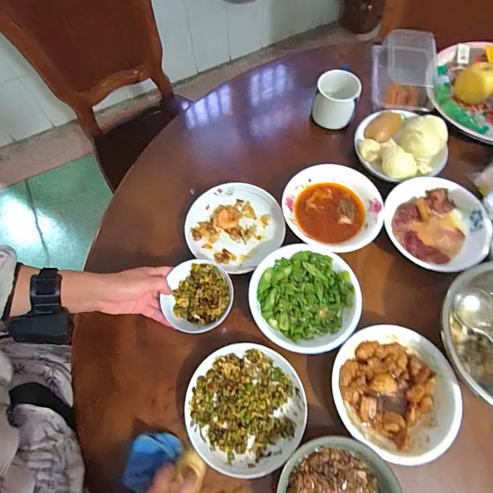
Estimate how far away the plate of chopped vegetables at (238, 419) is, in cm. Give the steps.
Opposite edges: (245, 342), (245, 479)
Real size ≈ 20.7 cm
Size in pixels = 479 - 342 = 137 px
Focal length ≈ 340 px
Depth = focal length × real size / size in pixels = 340 × 20.7 / 137 = 51.4 cm
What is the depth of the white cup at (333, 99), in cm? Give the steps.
Opposite edges: (336, 69), (336, 130)
Real size ≈ 12.8 cm
Size in pixels = 130 - 69 = 61 px
Depth = focal length × real size / size in pixels = 340 × 12.8 / 61 = 71.3 cm
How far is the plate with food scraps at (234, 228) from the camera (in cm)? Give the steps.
Opposite edges: (183, 228), (285, 228)
Real size ≈ 19.0 cm
Size in pixels = 285 - 183 = 102 px
Depth = focal length × real size / size in pixels = 340 × 19.0 / 102 = 63.3 cm
